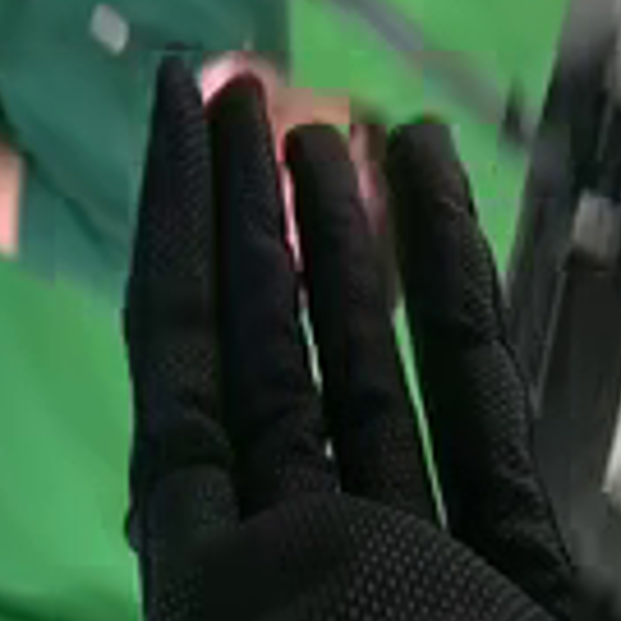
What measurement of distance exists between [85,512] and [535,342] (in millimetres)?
2077

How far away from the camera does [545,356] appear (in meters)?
2.460

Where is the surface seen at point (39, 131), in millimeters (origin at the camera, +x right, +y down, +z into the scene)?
(-404, -152, 804)

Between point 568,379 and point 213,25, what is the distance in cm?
201.9

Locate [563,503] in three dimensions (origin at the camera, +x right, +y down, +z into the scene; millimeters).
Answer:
(1080, 464, 2150)

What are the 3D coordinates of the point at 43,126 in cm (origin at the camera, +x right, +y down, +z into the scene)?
(-39.6, -15.6, 80.3)

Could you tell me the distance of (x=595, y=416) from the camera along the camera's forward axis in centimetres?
209.8

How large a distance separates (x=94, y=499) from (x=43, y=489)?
0.114m

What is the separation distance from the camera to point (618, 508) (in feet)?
6.177

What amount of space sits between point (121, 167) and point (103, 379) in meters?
0.596

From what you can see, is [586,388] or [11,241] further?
[586,388]

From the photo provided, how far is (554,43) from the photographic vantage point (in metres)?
1.464

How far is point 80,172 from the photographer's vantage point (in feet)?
2.686

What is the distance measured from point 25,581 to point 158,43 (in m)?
0.904

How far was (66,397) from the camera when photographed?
4.322ft

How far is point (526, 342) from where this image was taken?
2.607 meters

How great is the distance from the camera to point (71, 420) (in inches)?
52.18

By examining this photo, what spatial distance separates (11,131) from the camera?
80.9 centimetres

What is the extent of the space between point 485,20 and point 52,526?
1358 mm
